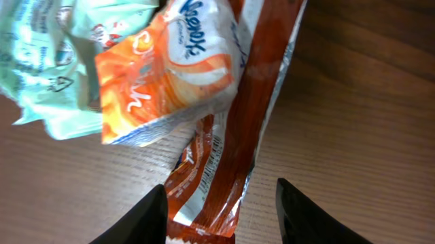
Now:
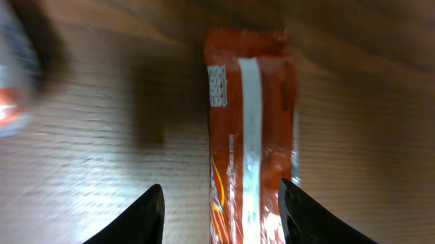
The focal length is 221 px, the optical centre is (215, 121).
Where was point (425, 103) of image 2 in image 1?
out of view
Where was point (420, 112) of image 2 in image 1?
out of view
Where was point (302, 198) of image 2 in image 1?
on the gripper
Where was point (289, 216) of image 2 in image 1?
on the gripper
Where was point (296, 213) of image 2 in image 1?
on the gripper
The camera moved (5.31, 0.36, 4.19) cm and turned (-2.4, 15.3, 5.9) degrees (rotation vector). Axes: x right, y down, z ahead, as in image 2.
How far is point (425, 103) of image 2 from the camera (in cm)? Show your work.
Match in image 1: out of view, so can't triangulate
Estimated depth: about 16.4 cm
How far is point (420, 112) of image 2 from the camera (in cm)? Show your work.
Match in image 1: out of view, so can't triangulate
Estimated depth: about 16.4 cm
